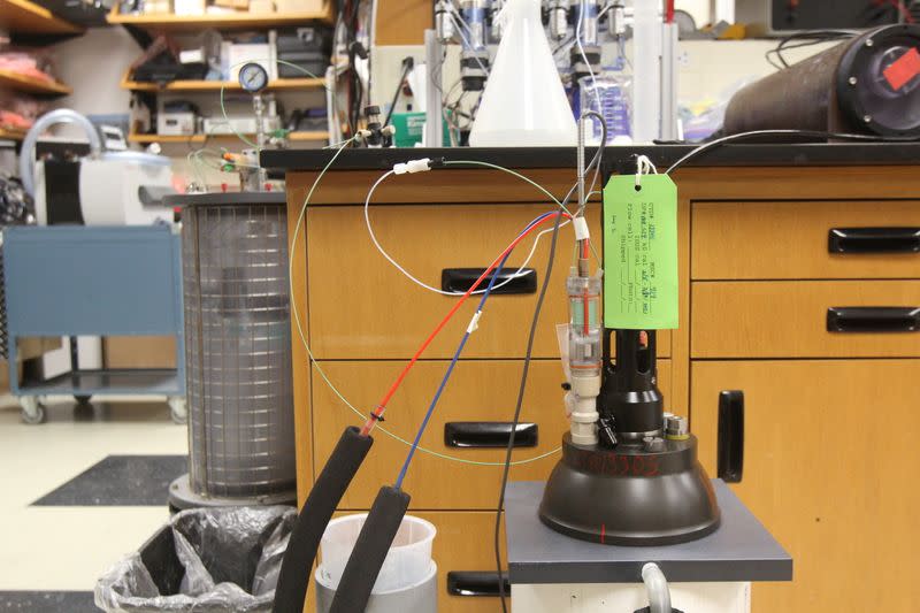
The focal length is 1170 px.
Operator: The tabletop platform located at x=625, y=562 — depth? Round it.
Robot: I'd estimate 119 cm.
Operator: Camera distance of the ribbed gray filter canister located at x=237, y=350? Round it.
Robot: It's about 198 cm away.
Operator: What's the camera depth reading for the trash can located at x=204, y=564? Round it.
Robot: Around 185 cm.
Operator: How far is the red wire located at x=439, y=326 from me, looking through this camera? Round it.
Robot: Roughly 137 cm.
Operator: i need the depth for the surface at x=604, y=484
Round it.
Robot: That's 124 cm.
